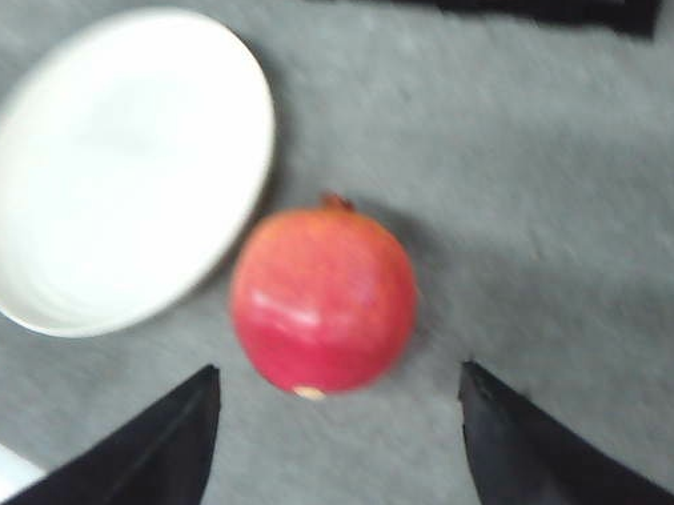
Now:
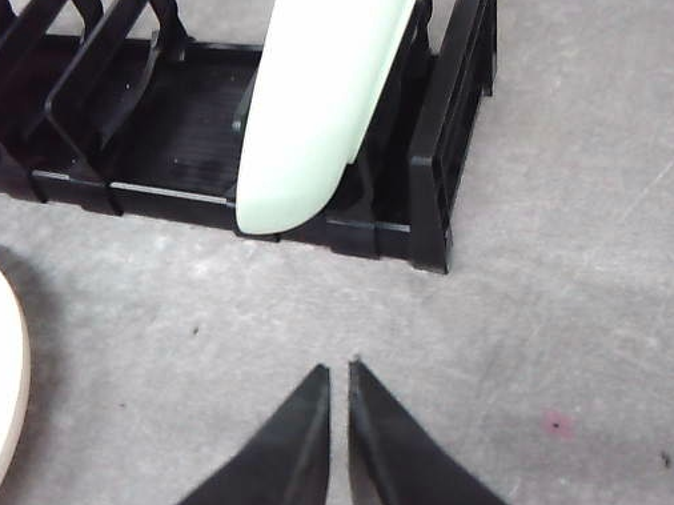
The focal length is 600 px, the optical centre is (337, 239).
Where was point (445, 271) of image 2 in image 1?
[650, 40]
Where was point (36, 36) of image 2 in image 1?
out of view
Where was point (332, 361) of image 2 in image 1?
[535, 121]
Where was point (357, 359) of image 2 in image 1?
[558, 117]
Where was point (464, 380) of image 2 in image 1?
[662, 133]
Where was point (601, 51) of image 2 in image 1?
out of view
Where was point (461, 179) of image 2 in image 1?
out of view
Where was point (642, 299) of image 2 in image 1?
out of view
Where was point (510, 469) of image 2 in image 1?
out of view
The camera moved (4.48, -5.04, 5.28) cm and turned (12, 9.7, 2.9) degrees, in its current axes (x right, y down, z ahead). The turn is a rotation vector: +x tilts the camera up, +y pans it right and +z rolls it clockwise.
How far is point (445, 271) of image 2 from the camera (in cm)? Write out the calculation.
Match in image 1: (650, 40)
Lens distortion: small
Corrected for the turn = (650, 40) rotated by (-12, -9.7, -2.9) degrees = (513, 170)
Parallax in y = 170 - 271 = -101 px
Pixels from centre = 170 - 239 = -69 px
Depth = (focal length * move down - pixels from centre * move ahead) / parallax = (600 * (-5.04) - (-69) * 5.28) / (-101) = (-3024 - (-364.32)) / (-101) = -2659.68 / (-101) = 26.3 cm
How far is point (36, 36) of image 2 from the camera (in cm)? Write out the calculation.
Match in image 1: out of view, so can't triangulate
Depth by eye ~ 31.2 cm
